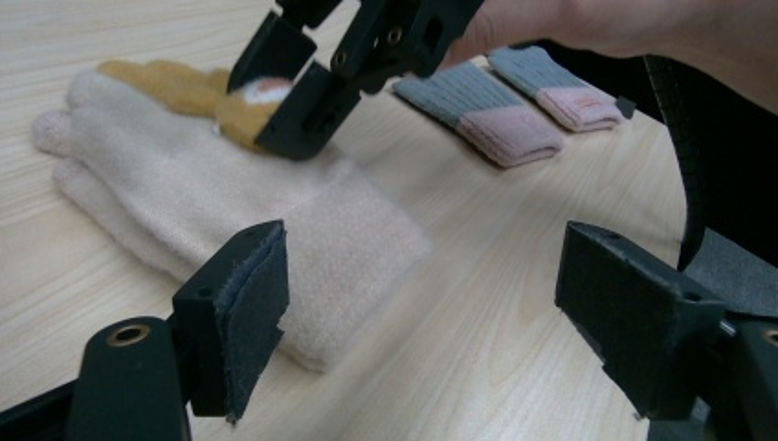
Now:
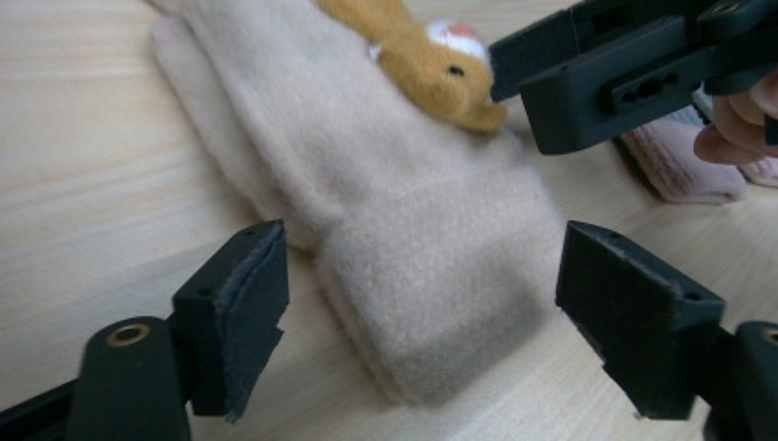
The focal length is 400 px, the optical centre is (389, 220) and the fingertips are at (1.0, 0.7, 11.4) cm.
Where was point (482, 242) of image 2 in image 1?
[331, 239]
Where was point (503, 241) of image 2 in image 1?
[348, 233]
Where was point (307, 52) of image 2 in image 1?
[168, 153]
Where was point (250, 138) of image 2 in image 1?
[147, 230]
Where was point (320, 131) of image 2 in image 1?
[193, 207]
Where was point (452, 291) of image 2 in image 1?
[316, 278]
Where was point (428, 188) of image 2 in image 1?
[283, 216]
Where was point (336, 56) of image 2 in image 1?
[190, 146]
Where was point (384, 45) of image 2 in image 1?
[219, 120]
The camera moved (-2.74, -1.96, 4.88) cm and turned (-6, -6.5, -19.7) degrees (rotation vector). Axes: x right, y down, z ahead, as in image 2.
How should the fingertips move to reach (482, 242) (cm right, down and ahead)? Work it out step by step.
Same point in image 1: (331, 239)
Lens distortion: small
With the camera's turn undone = (331, 239) rotated by (6, 6.5, 19.7) degrees = (380, 185)
Parallax in x = 380 - 482 = -102 px
Pixels from centre = 380 - 389 = -9 px
Depth = (focal length · move right - pixels from centre · move ahead) / parallax = (400 · (-2.74) - (-9) · 4.88) / (-102) = (-1096 - (-43.92)) / (-102) = -1052.08 / (-102) = 10.3 cm
Right of the camera = (x - centre x) · depth / focal length = (482 - 389) · 10.3 / 400 = 2.4 cm
Down from the camera = (y - centre y) · depth / focal length = (242 - 220) · 10.3 / 400 = 0.6 cm
Offset = (right, down, depth) - fingertips = (2.4, 0.6, 10.3) - (1.0, 0.7, 11.4) = (1.4, -0.1, -1.1) cm
Would the fingertips close on that exact spot? yes
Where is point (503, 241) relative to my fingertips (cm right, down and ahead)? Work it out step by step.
Same point in image 1: (348, 233)
Lens distortion: small
With the camera's turn undone = (348, 233) rotated by (6, 6.5, 19.7) degrees = (398, 185)
Parallax in x = 398 - 503 = -105 px
Pixels from centre = 398 - 389 = 9 px
Depth = (focal length · move right - pixels from centre · move ahead) / parallax = (400 · (-2.74) - 9 · 4.88) / (-105) = (-1096 - 43.92) / (-105) = -1139.92 / (-105) = 10.9 cm
Right of the camera = (x - centre x) · depth / focal length = (503 - 389) · 10.9 / 400 = 3.1 cm
Down from the camera = (y - centre y) · depth / focal length = (241 - 220) · 10.9 / 400 = 0.6 cm
Offset = (right, down, depth) - fingertips = (3.1, 0.6, 10.9) - (1.0, 0.7, 11.4) = (2.1, -0.1, -0.5) cm
Would the fingertips close on that exact spot? maybe
